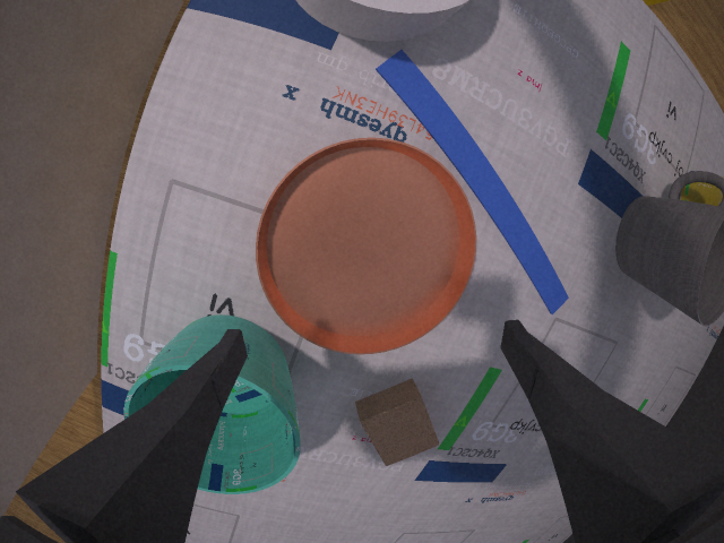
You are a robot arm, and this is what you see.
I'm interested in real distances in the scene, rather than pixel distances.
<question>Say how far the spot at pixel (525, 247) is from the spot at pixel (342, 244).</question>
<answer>approximately 13.0 centimeters</answer>
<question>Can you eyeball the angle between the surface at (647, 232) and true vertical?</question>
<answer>approximately 5°</answer>
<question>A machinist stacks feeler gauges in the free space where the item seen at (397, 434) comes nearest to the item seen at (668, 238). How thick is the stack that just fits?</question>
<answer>approximately 20.5 centimeters</answer>
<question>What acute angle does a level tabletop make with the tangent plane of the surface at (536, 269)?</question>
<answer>approximately 0°</answer>
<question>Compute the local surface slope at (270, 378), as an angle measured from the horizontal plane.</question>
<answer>approximately 86°</answer>
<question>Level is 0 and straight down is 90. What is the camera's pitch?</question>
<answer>approximately 69°</answer>
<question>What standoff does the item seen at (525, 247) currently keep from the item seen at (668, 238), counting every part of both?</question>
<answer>approximately 6.4 centimeters</answer>
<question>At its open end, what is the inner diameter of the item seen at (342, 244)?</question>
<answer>approximately 12.8 centimeters</answer>
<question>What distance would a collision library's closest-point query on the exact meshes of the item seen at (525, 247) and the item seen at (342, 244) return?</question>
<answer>approximately 1.3 centimeters</answer>
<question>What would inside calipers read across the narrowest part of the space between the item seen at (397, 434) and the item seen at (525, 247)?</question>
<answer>approximately 11.6 centimeters</answer>
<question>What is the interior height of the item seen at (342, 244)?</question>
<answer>approximately 1.5 centimeters</answer>
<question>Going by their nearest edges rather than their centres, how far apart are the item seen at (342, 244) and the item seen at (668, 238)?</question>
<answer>approximately 15.3 centimeters</answer>
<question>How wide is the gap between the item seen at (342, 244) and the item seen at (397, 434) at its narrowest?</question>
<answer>approximately 4.4 centimeters</answer>
